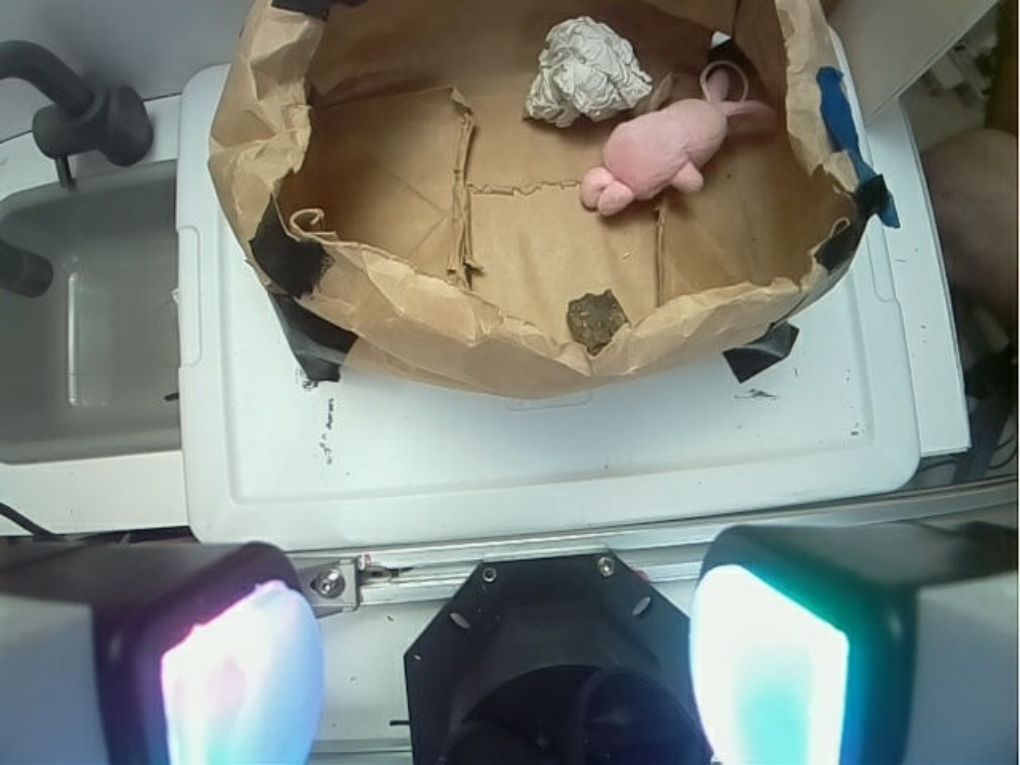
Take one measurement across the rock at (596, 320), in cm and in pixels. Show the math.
Physical size ≈ 2.9 cm
Endpoints: (571, 333), (622, 307)
Size in pixels = √((622 - 571)² + (333 - 307)²) = 57 px
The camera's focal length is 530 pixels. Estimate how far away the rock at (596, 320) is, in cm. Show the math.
Depth = focal length · physical size / size in pixels = 530 · 2.9 / 57 = 27.0 cm
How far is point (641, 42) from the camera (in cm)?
28.9
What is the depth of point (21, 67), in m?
0.25
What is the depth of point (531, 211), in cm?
29.4
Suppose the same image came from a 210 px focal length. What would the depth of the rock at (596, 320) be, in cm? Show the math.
Depth = focal length · physical size / size in pixels = 210 · 2.9 / 57 = 10.7 cm
